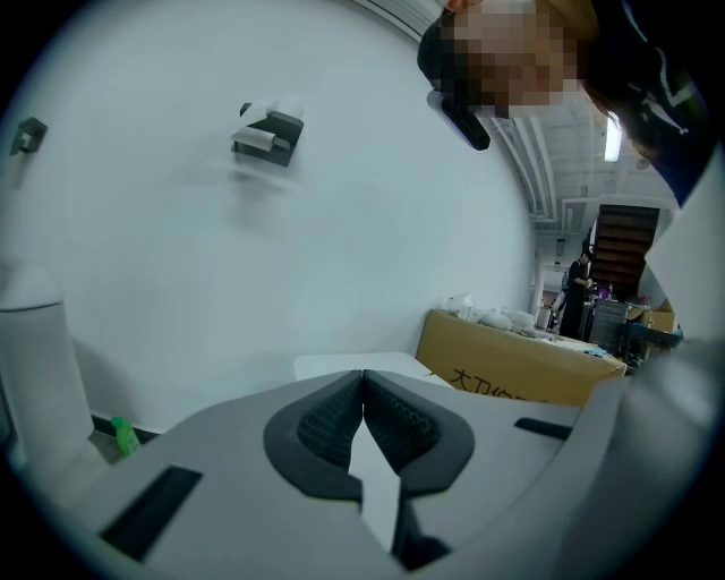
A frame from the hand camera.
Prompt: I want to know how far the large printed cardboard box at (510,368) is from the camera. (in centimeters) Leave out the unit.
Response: 45.0

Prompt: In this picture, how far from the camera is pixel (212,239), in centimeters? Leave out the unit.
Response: 37.2

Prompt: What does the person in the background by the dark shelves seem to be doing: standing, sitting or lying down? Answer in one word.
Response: Standing

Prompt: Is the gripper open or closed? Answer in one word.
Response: Closed

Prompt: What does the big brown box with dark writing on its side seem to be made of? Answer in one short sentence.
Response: It seems to be made of cardboard.

